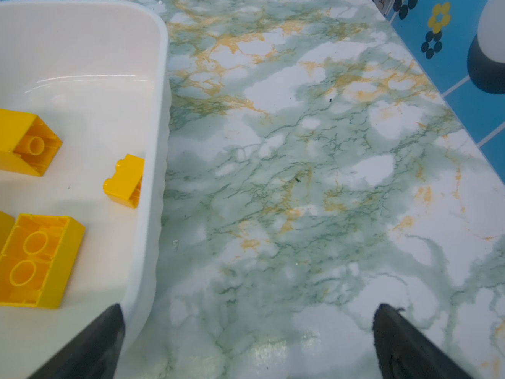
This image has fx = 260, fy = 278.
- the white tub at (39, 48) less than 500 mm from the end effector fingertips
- yes
